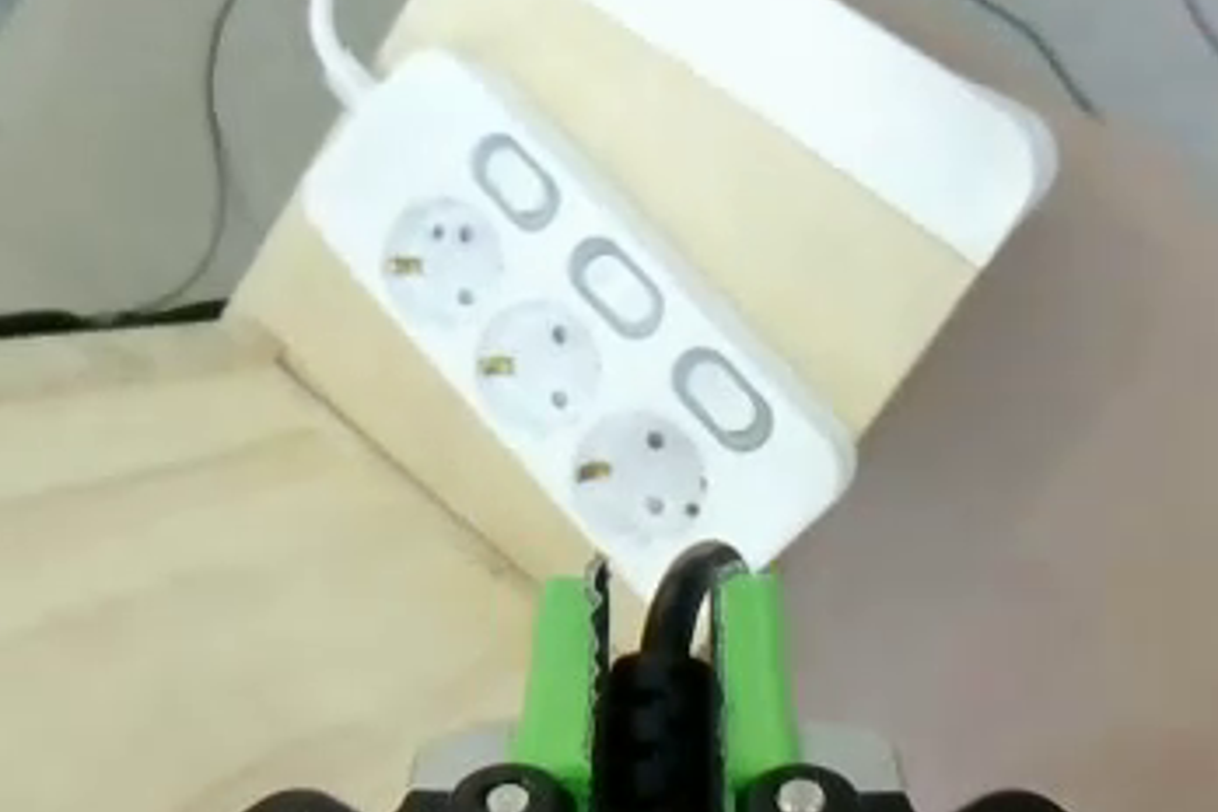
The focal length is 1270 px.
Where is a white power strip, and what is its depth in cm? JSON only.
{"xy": [551, 306], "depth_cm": 34.9}
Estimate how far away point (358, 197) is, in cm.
36.7
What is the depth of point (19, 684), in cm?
21.4
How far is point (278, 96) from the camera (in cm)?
158.3
